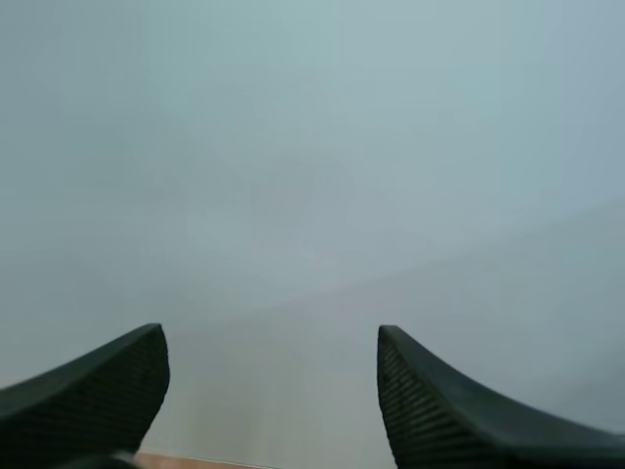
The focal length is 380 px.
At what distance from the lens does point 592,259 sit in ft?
0.947

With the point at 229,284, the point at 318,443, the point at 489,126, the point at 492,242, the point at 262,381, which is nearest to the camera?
the point at 489,126

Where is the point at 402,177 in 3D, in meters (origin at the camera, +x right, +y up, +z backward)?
(0.058, 0.040, -0.249)

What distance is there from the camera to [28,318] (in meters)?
0.332

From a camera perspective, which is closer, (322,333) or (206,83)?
(206,83)

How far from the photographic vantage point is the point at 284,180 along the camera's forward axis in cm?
25.1

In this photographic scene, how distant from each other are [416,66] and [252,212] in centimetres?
13.9

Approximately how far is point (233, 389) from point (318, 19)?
13.54 inches

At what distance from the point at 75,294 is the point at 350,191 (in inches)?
9.65

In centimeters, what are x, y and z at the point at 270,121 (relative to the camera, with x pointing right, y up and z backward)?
(-2.7, 7.0, -22.8)

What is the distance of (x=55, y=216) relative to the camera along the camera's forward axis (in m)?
0.269

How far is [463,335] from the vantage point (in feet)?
1.112

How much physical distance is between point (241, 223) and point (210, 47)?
114mm

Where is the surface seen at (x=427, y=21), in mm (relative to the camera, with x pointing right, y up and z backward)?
(59, 114, -197)

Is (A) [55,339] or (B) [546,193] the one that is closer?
(B) [546,193]

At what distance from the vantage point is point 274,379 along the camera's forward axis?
378 mm

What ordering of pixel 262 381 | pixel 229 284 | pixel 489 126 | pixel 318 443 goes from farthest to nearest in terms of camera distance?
pixel 318 443 > pixel 262 381 > pixel 229 284 > pixel 489 126

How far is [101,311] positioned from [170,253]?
0.099 m

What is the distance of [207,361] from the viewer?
14.30 inches

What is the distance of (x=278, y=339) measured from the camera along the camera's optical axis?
1.127 feet

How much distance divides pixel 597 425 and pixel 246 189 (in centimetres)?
47.1

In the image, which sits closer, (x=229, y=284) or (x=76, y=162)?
(x=76, y=162)

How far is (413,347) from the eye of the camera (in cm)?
9.6
